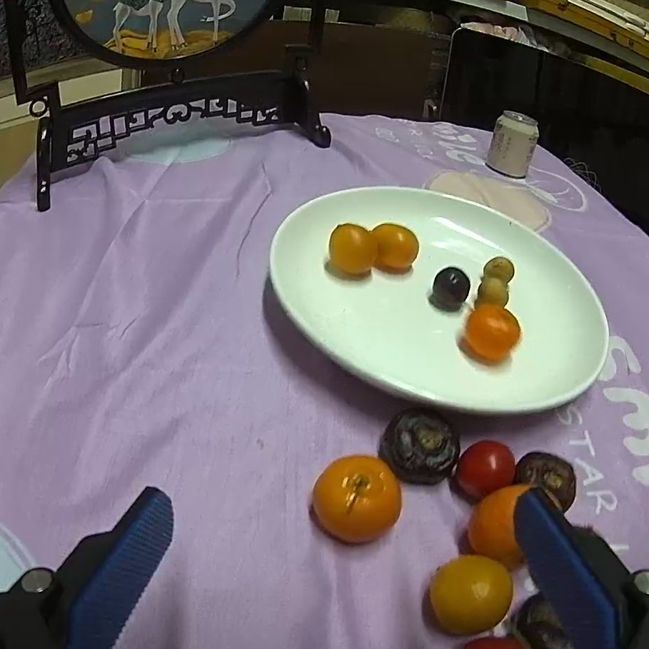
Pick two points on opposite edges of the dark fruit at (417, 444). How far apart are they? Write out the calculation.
True size ≈ 4.1 cm
Opposite edges: (392, 419), (448, 475)
Apparent size = √((448 - 392)² + (475 - 419)²) = 79 px
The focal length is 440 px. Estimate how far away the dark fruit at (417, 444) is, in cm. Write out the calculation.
Depth = focal length · true size / apparent size = 440 · 4.1 / 79 = 22.8 cm
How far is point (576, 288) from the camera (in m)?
0.33
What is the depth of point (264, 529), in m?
0.20
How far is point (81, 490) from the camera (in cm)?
18.9
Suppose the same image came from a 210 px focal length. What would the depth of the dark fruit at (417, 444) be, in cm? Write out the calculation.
Depth = focal length · true size / apparent size = 210 · 4.1 / 79 = 10.9 cm
